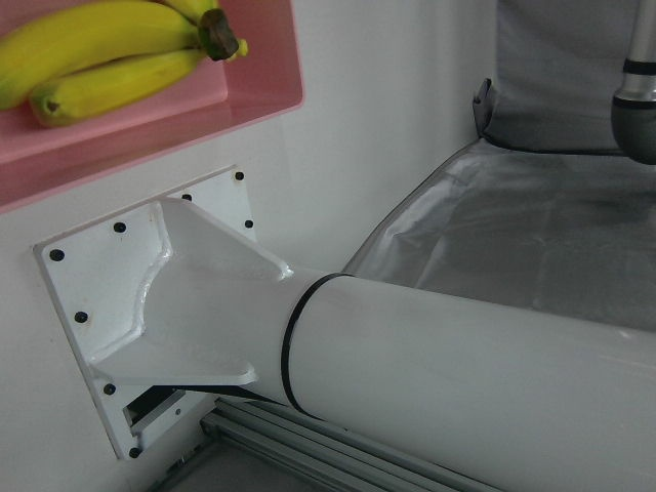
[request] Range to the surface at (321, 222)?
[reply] roughly 68.1 cm
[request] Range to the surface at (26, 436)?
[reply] roughly 39.3 cm
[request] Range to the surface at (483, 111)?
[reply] roughly 109.3 cm
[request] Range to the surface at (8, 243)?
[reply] roughly 36.1 cm
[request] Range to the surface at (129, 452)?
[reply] roughly 47.0 cm
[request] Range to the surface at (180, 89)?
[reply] roughly 45.7 cm
